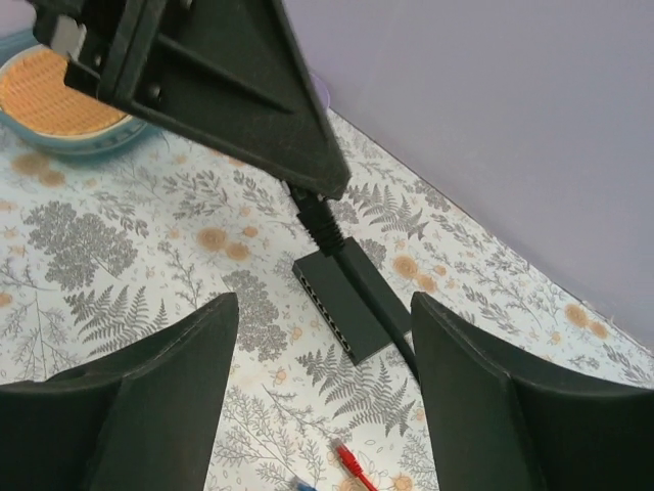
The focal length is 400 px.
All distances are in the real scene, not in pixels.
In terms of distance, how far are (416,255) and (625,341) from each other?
1.193ft

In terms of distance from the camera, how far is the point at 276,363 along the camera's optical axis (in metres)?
0.489

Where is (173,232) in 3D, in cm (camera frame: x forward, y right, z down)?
(55.5, -21.4, -2.4)

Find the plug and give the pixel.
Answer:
[320, 226]

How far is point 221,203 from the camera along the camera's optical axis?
0.600 metres

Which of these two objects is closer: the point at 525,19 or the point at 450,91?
the point at 525,19

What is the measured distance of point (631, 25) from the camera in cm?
45.2

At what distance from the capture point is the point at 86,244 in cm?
51.6

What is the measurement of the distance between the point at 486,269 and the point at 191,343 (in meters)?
0.621

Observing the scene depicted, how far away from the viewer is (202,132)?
0.134 meters

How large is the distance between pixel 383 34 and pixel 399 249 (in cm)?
35.3

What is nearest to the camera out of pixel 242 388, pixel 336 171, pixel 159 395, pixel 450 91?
pixel 159 395

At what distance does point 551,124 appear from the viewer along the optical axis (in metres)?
0.560

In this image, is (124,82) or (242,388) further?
(242,388)

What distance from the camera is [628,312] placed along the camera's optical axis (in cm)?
63.4

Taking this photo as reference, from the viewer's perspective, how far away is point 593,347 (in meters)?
0.611

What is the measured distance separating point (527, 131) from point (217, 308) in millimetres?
600

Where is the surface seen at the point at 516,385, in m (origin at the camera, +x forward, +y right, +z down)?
(0.067, 0.032, 0.023)
